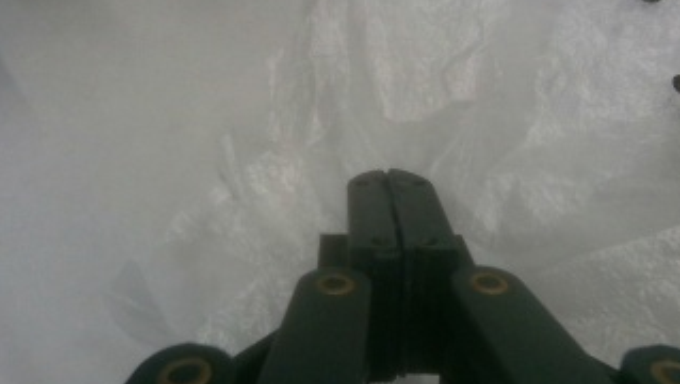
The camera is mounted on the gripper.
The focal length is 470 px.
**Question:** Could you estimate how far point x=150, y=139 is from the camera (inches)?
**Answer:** 5.2 inches.

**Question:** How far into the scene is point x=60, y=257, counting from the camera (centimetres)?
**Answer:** About 12.3 centimetres from the camera.

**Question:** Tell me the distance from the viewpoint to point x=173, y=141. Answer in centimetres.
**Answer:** Estimated at 13.3 centimetres.

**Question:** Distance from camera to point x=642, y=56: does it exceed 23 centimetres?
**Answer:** no

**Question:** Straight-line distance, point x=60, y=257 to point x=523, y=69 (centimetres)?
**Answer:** 13.3 centimetres or so.

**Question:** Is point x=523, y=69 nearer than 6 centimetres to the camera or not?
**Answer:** no

